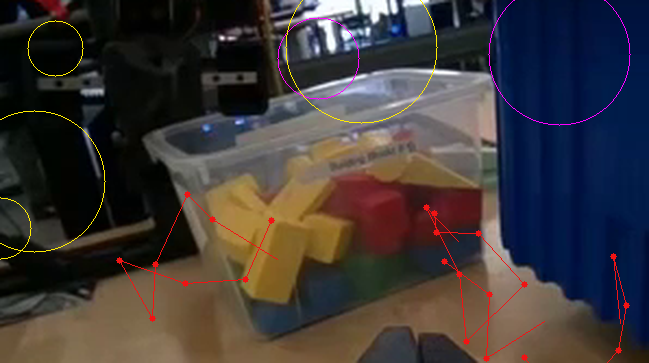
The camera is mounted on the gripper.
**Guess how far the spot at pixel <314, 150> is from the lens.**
534 mm

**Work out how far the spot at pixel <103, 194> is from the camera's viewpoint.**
1085 mm

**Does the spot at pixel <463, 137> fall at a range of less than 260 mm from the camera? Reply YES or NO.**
NO

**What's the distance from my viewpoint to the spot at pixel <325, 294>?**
551 mm

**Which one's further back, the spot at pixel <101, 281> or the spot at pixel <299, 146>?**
the spot at pixel <101, 281>

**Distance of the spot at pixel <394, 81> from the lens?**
677 mm

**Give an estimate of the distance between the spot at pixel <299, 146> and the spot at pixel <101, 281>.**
344 mm

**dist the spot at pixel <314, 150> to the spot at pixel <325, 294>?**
113 mm

